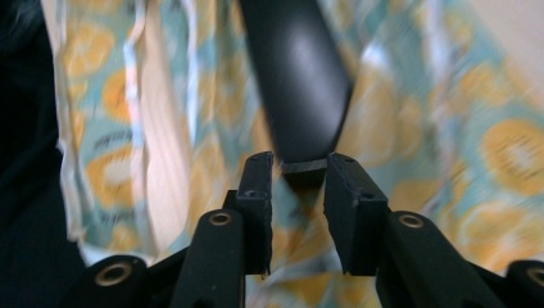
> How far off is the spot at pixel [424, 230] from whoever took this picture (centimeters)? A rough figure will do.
6
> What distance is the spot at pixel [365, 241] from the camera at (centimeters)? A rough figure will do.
7
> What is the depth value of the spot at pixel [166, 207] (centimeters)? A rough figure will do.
17
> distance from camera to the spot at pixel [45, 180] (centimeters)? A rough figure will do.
23
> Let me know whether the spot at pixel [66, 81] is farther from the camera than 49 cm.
no
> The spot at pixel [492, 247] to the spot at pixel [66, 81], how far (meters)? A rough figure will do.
0.30
